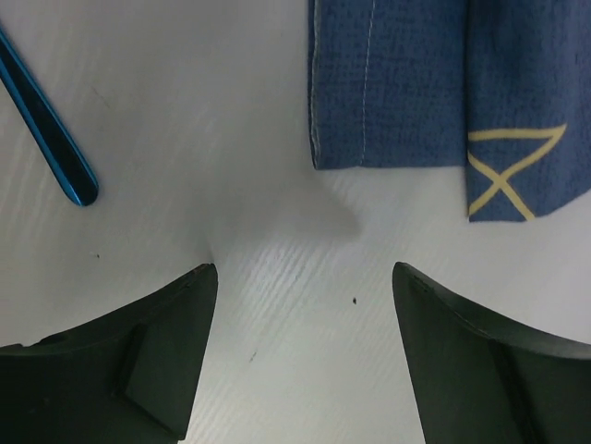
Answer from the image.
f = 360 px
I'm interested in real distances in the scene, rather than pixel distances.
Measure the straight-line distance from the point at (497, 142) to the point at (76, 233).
The distance is about 17.1 cm.
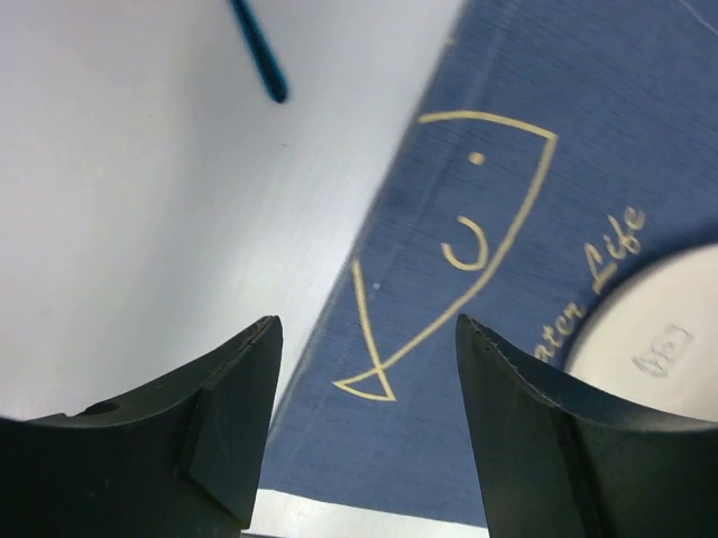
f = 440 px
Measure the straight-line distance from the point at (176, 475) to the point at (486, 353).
The distance is about 7.4 cm.
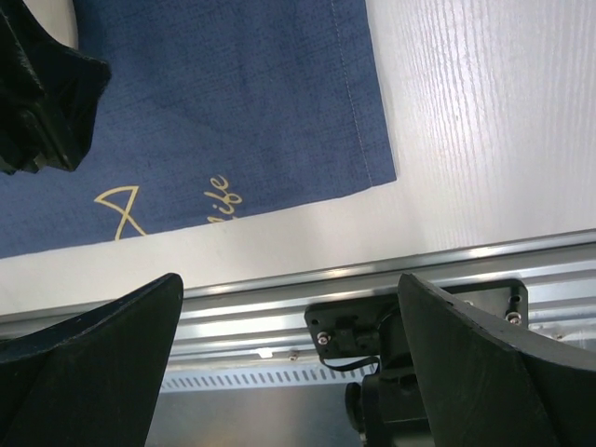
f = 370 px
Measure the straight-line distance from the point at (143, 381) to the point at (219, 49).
The distance is about 22.0 cm.
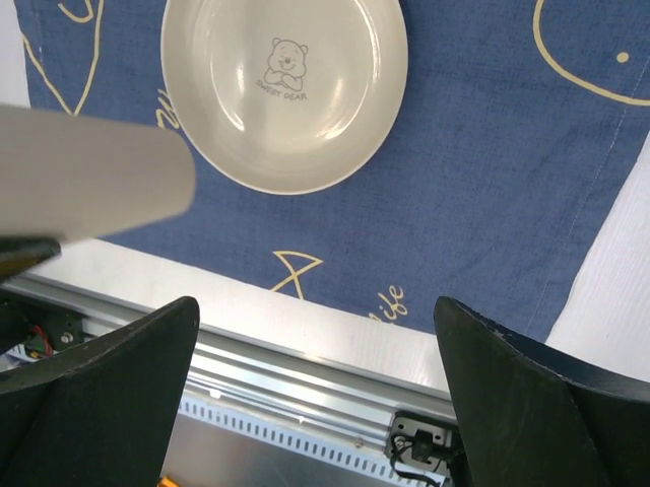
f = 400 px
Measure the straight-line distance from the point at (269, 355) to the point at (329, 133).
The distance is about 26.1 cm.
